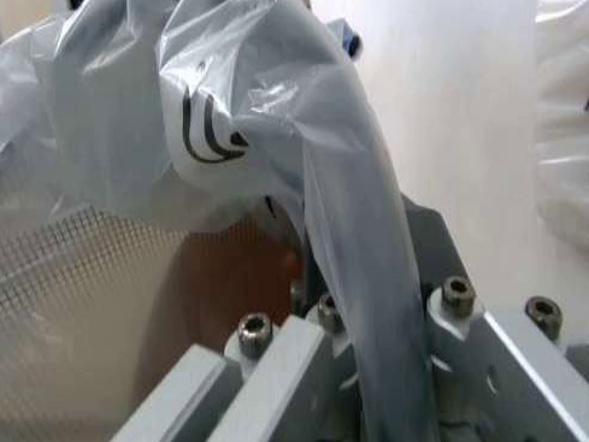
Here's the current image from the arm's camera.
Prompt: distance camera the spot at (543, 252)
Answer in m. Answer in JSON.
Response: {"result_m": 0.455}

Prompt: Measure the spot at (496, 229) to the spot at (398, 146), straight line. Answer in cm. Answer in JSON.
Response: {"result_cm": 23.5}

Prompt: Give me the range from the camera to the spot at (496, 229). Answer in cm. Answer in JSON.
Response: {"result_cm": 51.9}

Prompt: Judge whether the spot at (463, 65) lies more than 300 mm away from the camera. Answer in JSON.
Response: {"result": true}

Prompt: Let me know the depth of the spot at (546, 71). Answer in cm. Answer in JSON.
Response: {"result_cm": 37.8}

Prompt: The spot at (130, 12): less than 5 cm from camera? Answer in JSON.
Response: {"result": false}

